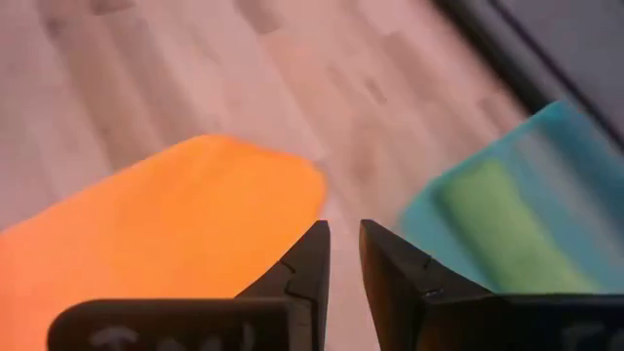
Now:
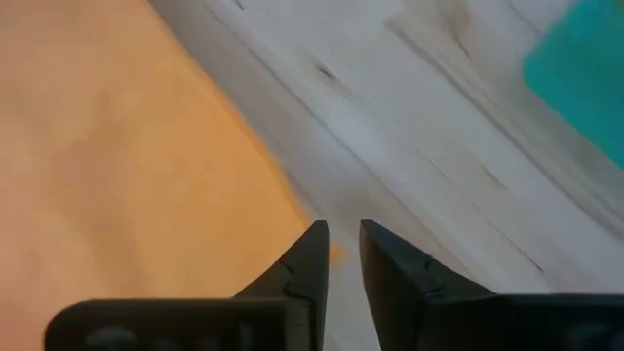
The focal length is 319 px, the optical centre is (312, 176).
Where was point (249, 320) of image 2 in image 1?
on the gripper
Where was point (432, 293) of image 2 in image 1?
on the gripper
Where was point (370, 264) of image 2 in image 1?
on the gripper
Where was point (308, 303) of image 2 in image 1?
on the gripper
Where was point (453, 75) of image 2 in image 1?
[347, 212]
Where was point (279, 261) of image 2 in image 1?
on the gripper
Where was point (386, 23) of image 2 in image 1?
[310, 164]
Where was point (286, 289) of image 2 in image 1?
on the gripper
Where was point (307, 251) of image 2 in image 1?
on the gripper
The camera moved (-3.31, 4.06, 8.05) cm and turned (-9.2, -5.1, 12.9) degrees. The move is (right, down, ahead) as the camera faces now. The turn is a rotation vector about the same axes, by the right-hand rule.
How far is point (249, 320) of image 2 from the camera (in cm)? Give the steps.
In image 1: it moves with the camera, so can't triangulate
Depth by eye ≈ 3.5 cm
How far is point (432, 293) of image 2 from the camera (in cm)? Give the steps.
In image 1: it moves with the camera, so can't triangulate
Depth by eye ≈ 5.9 cm
